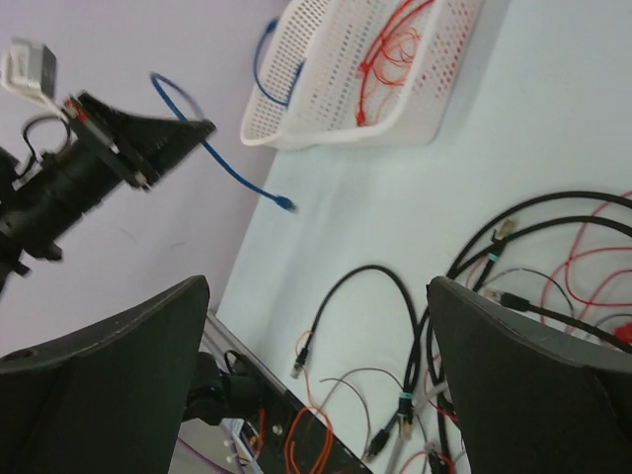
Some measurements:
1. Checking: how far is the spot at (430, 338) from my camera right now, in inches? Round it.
16in
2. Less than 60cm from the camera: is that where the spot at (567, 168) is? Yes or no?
yes
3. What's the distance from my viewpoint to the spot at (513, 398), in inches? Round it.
3in
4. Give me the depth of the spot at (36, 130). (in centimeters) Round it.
64cm
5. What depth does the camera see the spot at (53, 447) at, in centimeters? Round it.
7cm
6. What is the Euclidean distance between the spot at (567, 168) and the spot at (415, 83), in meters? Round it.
0.17m
